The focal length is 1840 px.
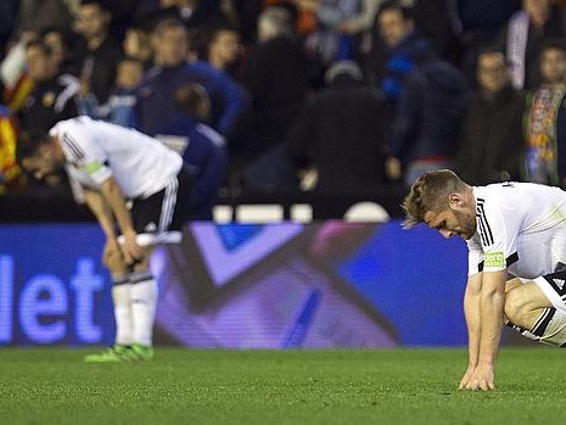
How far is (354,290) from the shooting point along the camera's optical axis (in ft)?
53.9

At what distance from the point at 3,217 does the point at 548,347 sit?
5.31 metres

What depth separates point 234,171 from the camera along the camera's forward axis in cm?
1914

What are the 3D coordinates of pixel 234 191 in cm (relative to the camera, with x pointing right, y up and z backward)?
(-46, 20, -1753)

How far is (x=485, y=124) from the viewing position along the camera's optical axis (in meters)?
17.1

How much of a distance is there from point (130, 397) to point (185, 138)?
23.3 ft

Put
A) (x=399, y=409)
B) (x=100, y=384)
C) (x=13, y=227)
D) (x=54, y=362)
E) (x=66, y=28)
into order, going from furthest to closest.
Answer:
(x=66, y=28), (x=13, y=227), (x=54, y=362), (x=100, y=384), (x=399, y=409)

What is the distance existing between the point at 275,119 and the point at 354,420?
1112 cm

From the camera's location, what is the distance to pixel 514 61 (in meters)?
18.5

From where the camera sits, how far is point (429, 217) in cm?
982

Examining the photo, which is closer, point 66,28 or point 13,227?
point 13,227

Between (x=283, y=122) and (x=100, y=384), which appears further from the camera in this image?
(x=283, y=122)

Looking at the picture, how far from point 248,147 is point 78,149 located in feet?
18.8

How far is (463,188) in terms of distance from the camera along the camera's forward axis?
32.4 feet

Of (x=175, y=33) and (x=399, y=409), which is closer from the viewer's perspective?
(x=399, y=409)

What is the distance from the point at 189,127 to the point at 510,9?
4.21 metres

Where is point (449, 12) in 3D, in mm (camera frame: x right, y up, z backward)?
(1749, 2093, -19287)

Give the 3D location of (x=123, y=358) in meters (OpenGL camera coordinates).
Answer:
(-1.24, -1.14, -14.35)

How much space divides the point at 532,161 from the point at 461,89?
1.25 meters

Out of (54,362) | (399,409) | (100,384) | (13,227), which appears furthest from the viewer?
(13,227)

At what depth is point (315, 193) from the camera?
17.1 metres

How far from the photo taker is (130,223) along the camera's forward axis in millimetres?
14044

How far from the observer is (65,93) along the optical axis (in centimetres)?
1830
